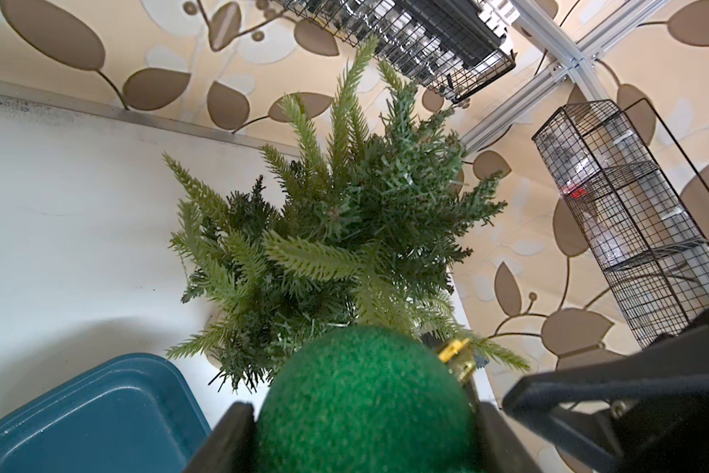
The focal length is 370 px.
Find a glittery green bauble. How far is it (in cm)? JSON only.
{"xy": [365, 460], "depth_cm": 7.0}
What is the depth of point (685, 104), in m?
0.606
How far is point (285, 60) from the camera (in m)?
0.561
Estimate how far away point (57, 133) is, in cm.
46.2
